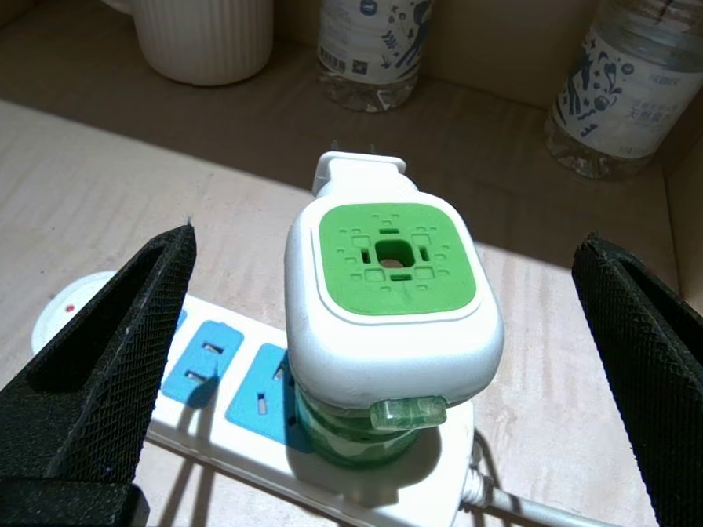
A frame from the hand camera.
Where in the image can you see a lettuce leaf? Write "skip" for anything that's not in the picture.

skip

